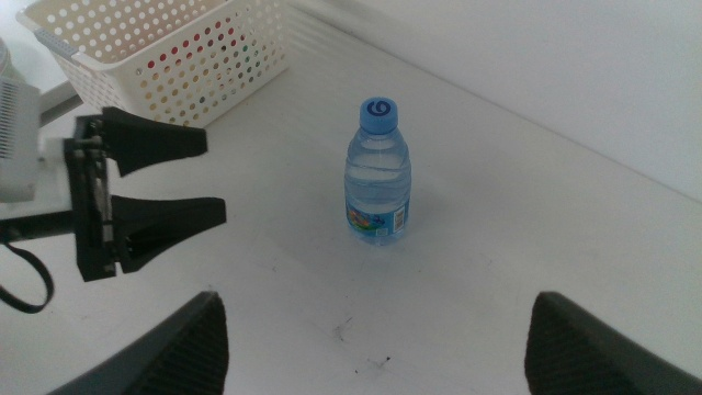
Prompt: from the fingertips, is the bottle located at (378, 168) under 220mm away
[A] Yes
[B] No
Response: [B] No

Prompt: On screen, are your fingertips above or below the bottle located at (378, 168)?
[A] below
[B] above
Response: [A] below

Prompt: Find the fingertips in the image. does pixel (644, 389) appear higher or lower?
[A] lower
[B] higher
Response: [A] lower

